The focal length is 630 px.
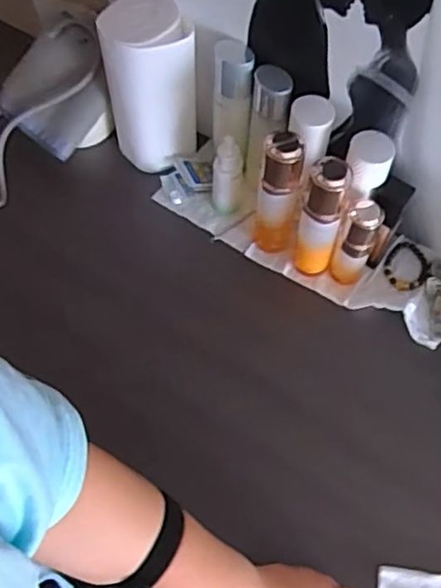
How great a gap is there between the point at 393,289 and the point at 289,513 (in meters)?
0.287

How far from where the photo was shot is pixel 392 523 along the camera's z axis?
59.2 cm

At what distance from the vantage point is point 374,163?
621 millimetres

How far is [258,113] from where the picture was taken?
70.4 cm

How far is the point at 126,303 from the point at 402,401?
328mm

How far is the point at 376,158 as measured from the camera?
0.613 m

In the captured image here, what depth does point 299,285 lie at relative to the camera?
2.416 ft

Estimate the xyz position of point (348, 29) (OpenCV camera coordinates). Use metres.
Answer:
(0.122, -0.249, 0.595)

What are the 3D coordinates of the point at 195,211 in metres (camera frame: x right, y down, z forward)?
(-0.030, -0.102, 0.786)

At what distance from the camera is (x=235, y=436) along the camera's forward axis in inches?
25.84

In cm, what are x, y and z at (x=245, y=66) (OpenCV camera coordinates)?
(2.8, -24.1, 67.6)

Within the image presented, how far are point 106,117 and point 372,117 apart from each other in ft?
1.098

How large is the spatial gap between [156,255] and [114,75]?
0.666 feet

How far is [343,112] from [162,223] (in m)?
0.251

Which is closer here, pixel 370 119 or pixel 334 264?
pixel 370 119

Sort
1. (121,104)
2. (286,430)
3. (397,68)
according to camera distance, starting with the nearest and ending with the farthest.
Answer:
(397,68), (286,430), (121,104)

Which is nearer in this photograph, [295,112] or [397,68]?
[397,68]

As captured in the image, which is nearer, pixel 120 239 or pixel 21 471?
pixel 21 471

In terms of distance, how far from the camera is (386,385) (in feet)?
2.218

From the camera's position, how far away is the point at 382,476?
61.8 centimetres

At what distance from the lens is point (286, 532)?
596 millimetres

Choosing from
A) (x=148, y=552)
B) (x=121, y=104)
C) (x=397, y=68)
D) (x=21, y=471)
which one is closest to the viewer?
(x=21, y=471)

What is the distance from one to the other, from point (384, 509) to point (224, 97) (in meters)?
0.471
